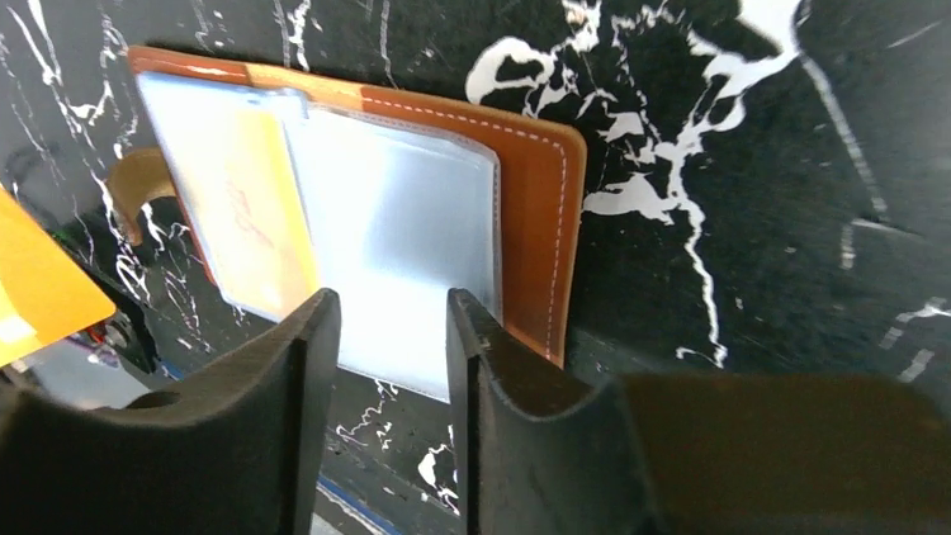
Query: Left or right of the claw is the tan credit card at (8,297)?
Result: left
